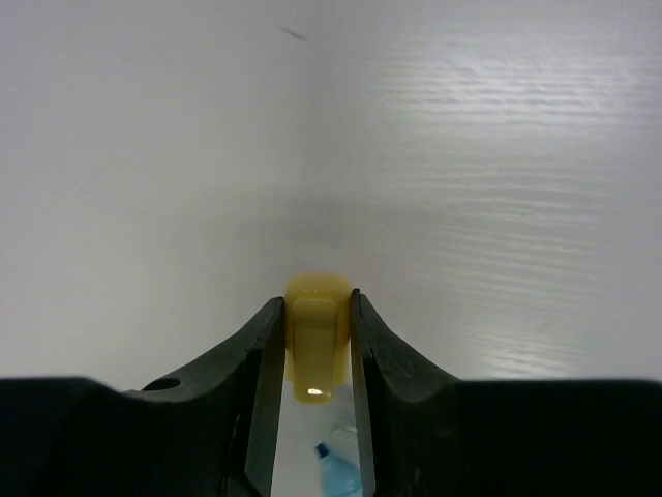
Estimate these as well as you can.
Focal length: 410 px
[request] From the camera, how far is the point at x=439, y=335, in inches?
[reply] Estimated at 7.2 inches.
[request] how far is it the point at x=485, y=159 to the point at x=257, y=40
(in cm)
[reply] ~10.9 centimetres
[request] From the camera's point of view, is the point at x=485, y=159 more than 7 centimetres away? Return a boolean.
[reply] True
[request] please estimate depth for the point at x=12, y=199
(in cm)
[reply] I'd say 21.2 centimetres.
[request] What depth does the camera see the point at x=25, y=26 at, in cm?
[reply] About 19.2 centimetres from the camera.
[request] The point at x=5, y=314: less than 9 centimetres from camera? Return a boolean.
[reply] False
